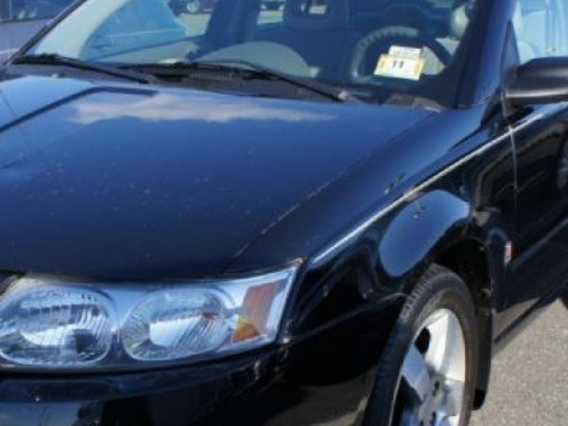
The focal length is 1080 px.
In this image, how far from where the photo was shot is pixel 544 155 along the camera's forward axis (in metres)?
3.51

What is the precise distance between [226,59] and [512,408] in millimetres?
1569

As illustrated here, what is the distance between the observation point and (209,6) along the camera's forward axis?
3.88 m

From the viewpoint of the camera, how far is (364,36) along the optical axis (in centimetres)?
347

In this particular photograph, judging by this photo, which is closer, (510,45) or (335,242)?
(335,242)

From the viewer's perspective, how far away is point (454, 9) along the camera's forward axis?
3.49m

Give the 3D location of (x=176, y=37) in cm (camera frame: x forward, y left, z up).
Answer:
(372, 37, 60)

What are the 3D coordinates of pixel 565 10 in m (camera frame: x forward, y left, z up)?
(4.03, -1.00, 0.72)

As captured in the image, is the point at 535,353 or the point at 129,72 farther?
the point at 535,353

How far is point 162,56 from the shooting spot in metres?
3.60

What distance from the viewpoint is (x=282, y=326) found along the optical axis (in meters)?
2.28

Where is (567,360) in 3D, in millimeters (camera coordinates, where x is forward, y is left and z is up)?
(4318, -1106, -584)

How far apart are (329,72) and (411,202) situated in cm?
79

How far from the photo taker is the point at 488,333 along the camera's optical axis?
3235mm

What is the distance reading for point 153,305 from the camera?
7.30 ft

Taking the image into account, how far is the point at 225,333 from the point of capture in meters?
2.24

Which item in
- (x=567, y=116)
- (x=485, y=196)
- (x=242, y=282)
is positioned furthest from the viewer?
(x=567, y=116)

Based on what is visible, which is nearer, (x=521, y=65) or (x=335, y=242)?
(x=335, y=242)

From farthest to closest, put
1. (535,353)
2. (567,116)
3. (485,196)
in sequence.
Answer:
1. (535,353)
2. (567,116)
3. (485,196)

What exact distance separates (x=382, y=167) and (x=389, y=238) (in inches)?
7.6

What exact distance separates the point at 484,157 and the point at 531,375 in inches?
53.8

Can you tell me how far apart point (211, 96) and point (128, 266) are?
1.09m

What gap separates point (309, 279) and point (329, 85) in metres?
1.08
